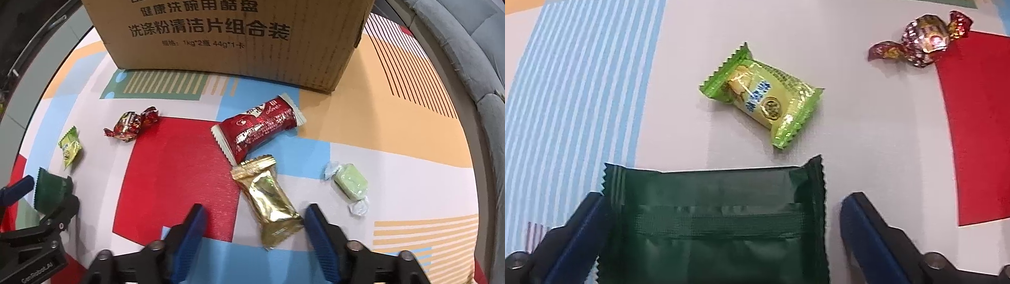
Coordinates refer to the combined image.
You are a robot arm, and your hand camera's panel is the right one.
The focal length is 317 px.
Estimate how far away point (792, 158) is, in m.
0.127
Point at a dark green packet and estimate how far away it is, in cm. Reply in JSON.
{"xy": [715, 225], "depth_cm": 11.2}
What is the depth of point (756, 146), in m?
0.132
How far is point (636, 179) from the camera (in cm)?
12.5
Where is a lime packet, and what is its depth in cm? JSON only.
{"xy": [761, 95], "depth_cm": 12.6}
